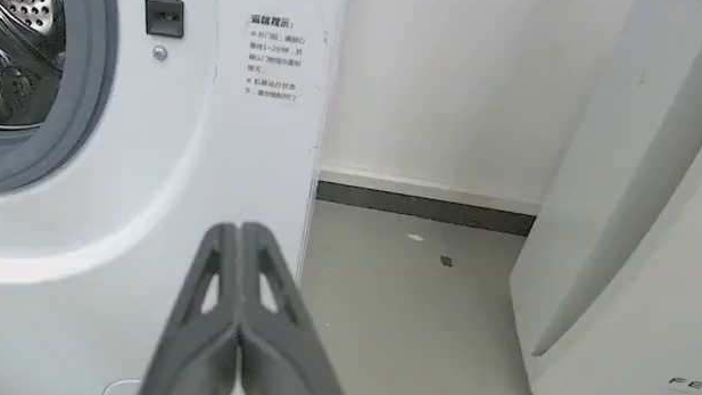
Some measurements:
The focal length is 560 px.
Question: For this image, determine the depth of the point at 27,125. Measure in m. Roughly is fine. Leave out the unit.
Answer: 0.45

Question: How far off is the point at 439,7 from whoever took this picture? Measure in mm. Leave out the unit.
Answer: 814

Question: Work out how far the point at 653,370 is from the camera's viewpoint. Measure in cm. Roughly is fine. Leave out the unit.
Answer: 67

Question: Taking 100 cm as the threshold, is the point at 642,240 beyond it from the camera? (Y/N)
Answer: N.

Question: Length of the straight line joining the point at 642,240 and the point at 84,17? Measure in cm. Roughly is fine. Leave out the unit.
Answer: 52

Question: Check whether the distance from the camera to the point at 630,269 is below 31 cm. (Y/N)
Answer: N.

